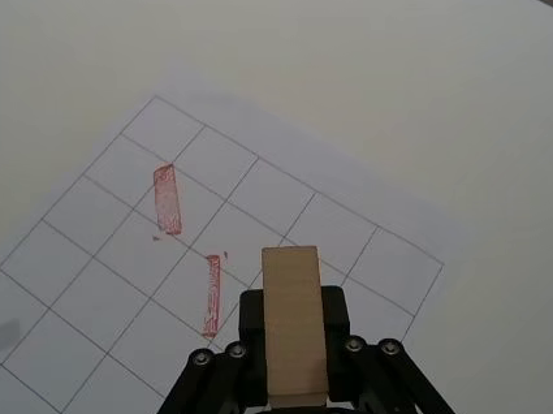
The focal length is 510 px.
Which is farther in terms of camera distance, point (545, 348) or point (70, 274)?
point (70, 274)

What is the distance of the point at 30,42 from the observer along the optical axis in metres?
0.324

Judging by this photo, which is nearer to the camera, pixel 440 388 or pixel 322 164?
pixel 440 388

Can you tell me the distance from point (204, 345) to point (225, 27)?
0.639ft

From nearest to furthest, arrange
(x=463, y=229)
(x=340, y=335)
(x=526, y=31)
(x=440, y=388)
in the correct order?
1. (x=340, y=335)
2. (x=440, y=388)
3. (x=463, y=229)
4. (x=526, y=31)

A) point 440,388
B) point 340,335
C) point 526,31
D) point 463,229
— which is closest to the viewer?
point 340,335

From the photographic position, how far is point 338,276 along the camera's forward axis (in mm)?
264

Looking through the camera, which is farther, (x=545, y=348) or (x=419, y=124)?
(x=419, y=124)

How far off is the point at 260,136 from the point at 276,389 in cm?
17.4

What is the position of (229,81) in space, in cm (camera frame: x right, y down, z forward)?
(-2.9, -7.7, 30.8)

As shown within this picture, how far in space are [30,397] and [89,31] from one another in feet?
0.717

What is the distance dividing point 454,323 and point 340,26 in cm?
18.9

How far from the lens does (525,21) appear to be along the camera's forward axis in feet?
1.028

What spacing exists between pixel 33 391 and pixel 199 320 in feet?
0.279

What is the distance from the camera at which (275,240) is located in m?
0.272

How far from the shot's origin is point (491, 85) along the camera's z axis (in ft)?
0.979

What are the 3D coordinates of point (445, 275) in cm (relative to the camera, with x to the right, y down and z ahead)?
(8.5, 3.4, 26.1)

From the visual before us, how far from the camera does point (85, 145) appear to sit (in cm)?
29.6

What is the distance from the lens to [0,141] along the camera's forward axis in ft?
0.984

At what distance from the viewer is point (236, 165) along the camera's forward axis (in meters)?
0.288

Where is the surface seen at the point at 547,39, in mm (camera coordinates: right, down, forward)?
(166, -103, 308)

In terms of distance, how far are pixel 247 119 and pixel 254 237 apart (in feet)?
0.237

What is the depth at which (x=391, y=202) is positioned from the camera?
0.907 ft
